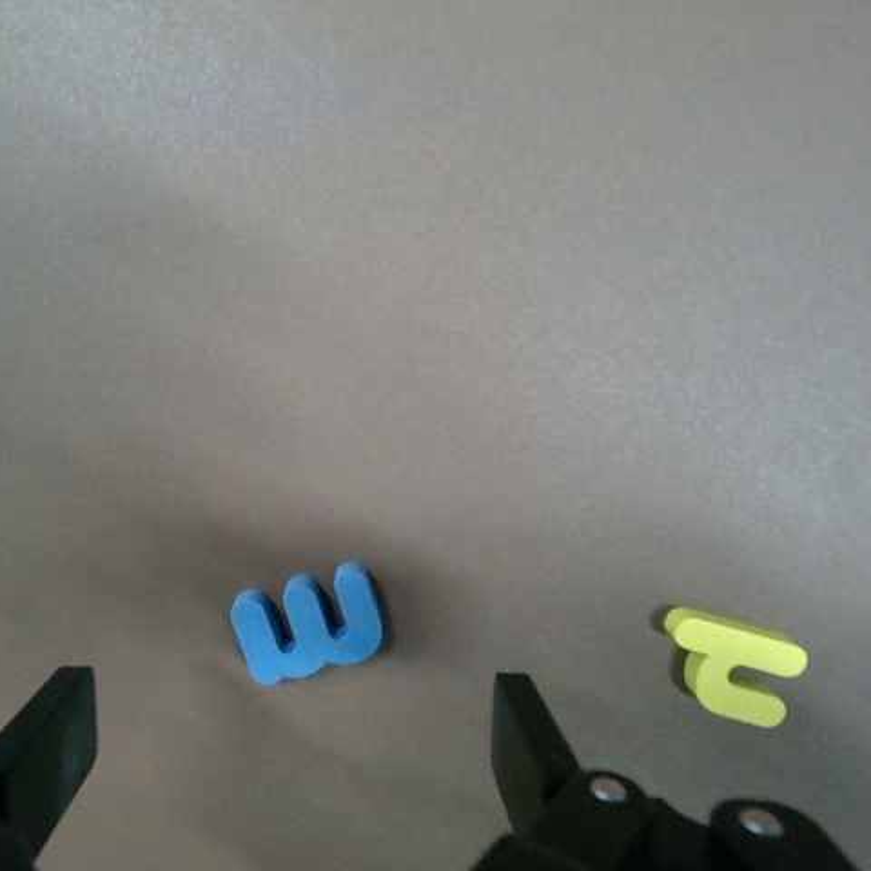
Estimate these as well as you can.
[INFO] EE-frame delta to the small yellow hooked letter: right: 4 inches, up: 0 inches and forward: 0 inches
